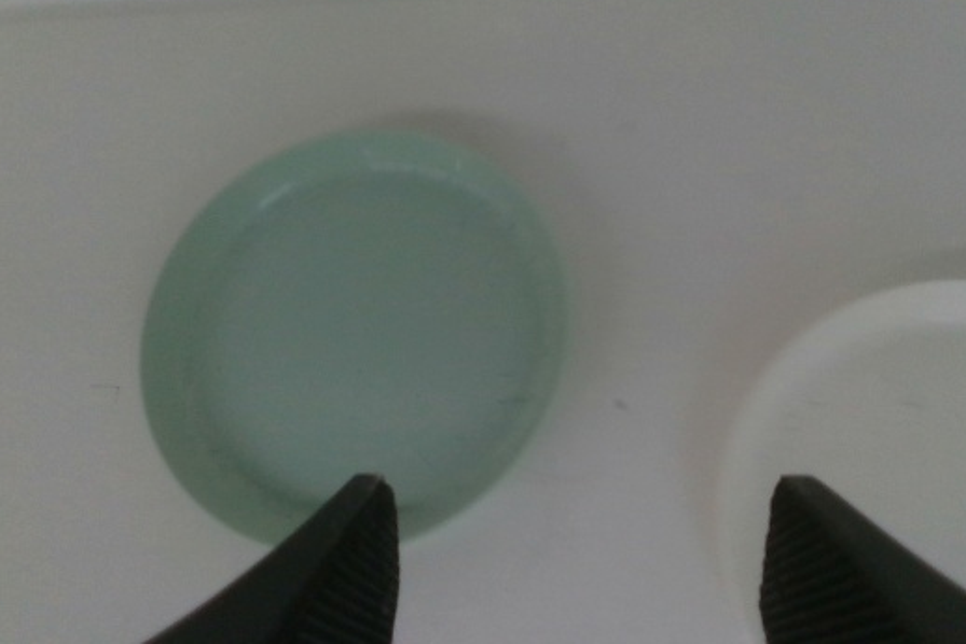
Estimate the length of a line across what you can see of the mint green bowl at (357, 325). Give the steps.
Physical size ~ 18.8 cm
Edges: (142, 347), (563, 324)
Apparent size = sqrt((563 - 142)**2 + (347 - 324)**2) = 422 px
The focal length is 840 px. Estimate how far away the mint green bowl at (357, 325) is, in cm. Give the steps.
Distance = focal length * physical size / apparent size = 840 * 18.8 / 422 = 37.4 cm
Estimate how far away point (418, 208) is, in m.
0.389
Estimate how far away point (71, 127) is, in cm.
43.9
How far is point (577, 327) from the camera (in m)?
0.357
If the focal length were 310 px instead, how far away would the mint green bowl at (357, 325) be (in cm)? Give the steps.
Distance = focal length * physical size / apparent size = 310 * 18.8 / 422 = 13.8 cm
